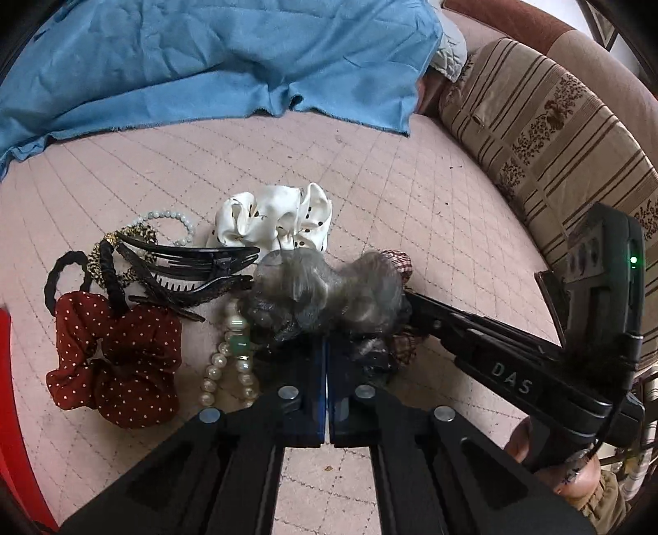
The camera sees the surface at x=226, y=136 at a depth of 24.8 cm.
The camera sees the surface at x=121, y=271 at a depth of 14.7 cm.
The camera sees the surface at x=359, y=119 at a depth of 34.8 cm.
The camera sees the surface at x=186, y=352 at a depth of 14.3 cm.
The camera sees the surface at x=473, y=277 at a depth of 25.6 cm.
